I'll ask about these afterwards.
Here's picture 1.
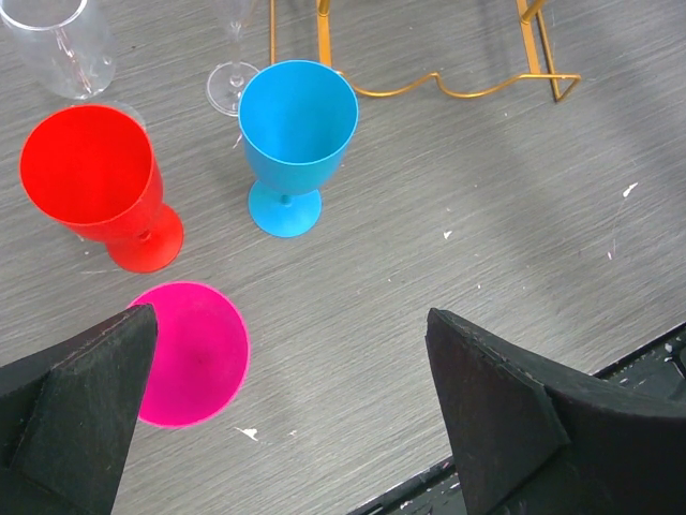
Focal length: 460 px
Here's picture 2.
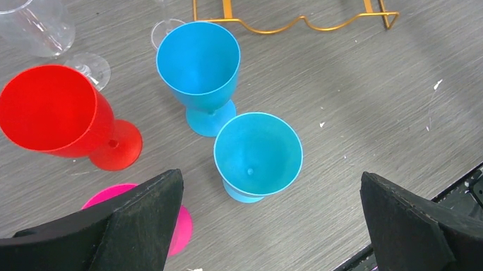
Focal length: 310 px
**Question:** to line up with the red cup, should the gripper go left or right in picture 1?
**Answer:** left

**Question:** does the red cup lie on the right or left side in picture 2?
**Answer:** left

